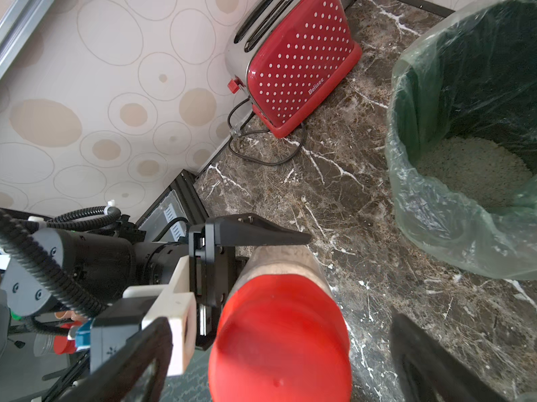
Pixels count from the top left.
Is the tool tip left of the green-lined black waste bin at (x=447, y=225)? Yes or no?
Yes

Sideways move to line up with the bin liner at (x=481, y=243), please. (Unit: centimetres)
Right by 15.4 cm

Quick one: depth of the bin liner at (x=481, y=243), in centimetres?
17.4 cm

